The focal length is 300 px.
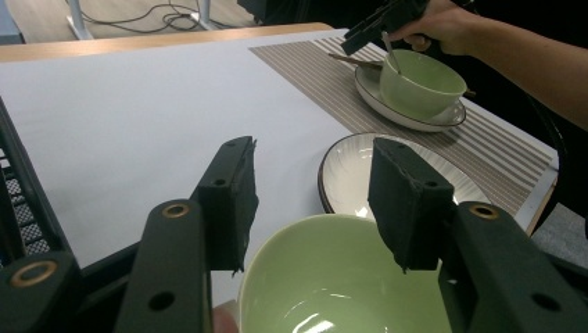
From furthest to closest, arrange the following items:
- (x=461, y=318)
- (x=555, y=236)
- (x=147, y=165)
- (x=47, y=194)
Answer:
(x=555, y=236) → (x=147, y=165) → (x=47, y=194) → (x=461, y=318)

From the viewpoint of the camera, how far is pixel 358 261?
0.185 metres

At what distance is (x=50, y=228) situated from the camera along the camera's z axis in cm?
8.9

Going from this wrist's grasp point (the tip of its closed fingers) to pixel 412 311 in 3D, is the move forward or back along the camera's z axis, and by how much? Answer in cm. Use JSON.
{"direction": "forward", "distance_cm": 6.6}

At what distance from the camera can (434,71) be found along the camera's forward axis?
18.46 inches

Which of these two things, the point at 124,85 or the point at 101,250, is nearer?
the point at 101,250

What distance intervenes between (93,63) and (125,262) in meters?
0.405

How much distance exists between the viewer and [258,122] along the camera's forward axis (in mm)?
370

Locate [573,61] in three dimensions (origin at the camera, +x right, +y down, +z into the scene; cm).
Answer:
(31.9, -11.9, 34.1)

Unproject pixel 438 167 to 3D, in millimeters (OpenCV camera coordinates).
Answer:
(163, 1, 336)

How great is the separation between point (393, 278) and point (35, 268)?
0.175 meters

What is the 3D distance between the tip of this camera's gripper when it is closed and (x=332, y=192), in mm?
177

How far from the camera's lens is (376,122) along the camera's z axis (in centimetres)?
43.5

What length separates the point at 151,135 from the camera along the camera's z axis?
0.313m

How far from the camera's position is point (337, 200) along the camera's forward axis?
284mm

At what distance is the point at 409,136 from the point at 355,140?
141 mm

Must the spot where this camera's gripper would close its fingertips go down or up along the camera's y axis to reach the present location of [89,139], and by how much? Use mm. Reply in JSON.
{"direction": "up", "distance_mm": 28}

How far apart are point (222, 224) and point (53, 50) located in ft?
1.528

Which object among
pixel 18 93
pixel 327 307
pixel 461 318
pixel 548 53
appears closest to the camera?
pixel 461 318

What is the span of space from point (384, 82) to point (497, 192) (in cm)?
20.7

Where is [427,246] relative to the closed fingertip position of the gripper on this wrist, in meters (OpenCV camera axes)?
(0.027, 0.020, -0.029)

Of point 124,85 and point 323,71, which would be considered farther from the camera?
point 323,71

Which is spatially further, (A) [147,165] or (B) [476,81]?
(B) [476,81]

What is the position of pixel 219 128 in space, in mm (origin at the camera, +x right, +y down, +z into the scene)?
(-85, -43, 345)

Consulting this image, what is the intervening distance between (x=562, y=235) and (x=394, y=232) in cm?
188.6

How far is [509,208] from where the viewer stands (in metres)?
0.367

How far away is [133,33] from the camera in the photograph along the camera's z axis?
69.80 inches
